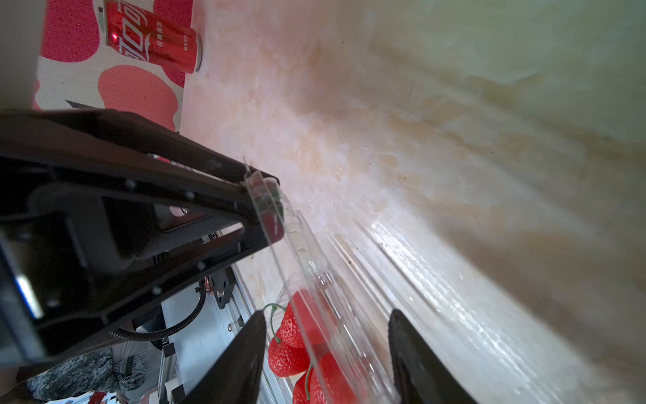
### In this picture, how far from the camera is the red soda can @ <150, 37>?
around 0.342 metres

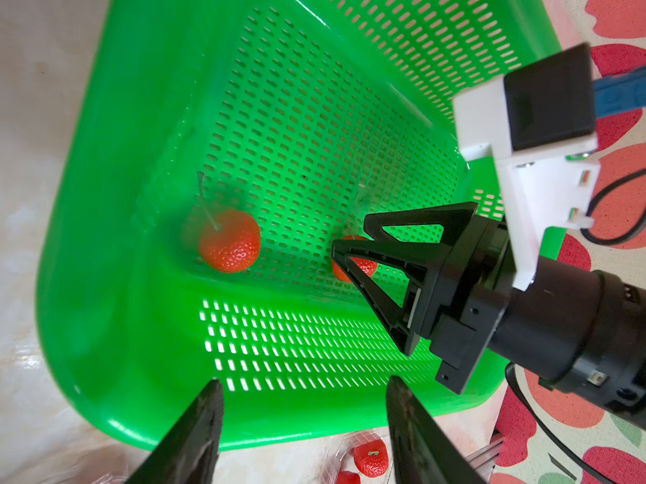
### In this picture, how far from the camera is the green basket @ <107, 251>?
around 0.082 metres

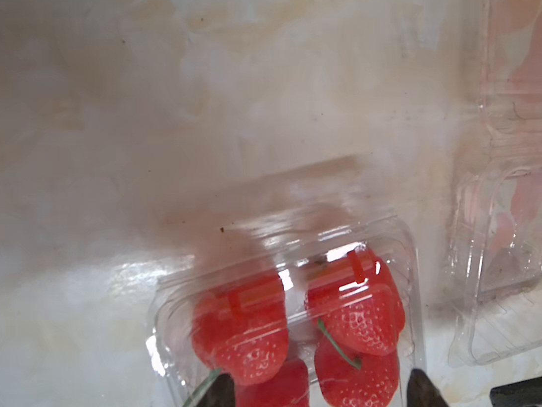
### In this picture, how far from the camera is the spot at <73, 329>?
around 0.142 metres

